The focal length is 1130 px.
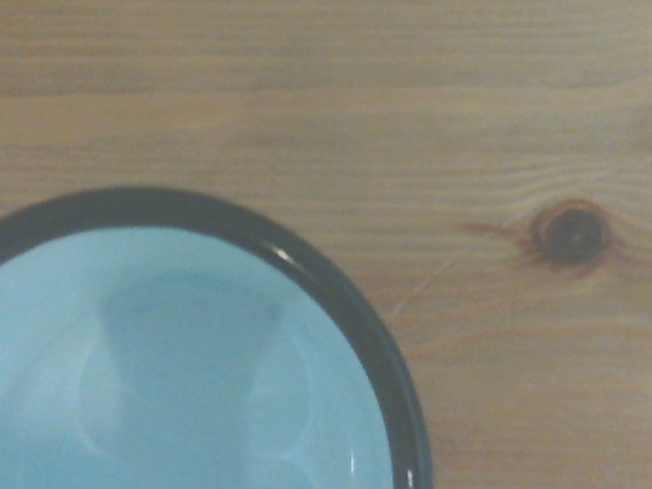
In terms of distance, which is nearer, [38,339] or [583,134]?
[38,339]

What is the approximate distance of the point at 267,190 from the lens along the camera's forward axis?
25.4 cm

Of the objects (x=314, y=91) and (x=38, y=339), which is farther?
(x=314, y=91)

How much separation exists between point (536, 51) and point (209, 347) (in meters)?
0.100

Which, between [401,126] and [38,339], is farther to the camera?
[401,126]

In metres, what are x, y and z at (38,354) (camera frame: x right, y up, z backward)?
(-0.059, -0.023, -0.237)

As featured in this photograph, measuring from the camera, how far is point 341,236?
25.3 cm

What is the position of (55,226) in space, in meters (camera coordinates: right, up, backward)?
(-0.042, 0.003, -0.176)

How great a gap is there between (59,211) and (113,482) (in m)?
0.084

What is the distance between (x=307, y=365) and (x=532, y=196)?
0.207 feet

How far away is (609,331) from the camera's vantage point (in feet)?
0.820

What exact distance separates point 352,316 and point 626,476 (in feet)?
0.339

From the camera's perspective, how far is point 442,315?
9.85 inches

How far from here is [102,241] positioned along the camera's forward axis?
0.609 ft

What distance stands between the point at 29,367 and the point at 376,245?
0.256 ft

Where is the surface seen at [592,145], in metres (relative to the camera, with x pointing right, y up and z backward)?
(0.060, 0.022, -0.256)

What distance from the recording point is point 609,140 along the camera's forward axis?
0.840 ft

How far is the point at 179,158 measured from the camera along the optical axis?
255 mm

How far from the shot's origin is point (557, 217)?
253mm

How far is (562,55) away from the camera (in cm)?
25.9
